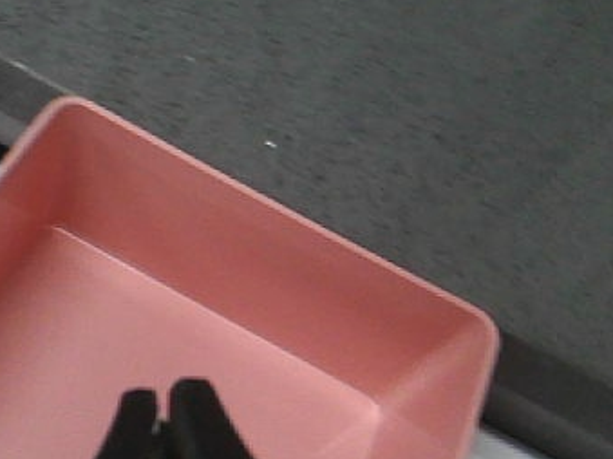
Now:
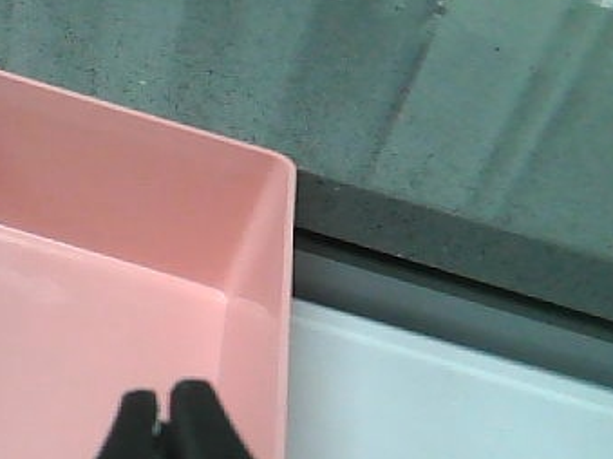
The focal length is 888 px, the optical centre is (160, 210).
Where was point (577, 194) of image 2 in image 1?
out of view
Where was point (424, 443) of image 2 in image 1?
out of view
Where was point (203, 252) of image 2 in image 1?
[367, 364]
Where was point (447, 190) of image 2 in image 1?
out of view
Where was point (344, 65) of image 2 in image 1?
[610, 117]
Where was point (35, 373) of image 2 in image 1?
out of view
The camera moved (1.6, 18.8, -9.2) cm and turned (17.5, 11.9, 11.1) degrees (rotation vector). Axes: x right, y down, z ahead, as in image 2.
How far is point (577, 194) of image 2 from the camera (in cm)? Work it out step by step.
Same point in image 1: out of view, so can't triangulate
Estimated depth: about 59.2 cm
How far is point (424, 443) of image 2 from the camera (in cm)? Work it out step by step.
Same point in image 1: out of view, so can't triangulate
Estimated depth: about 49.6 cm
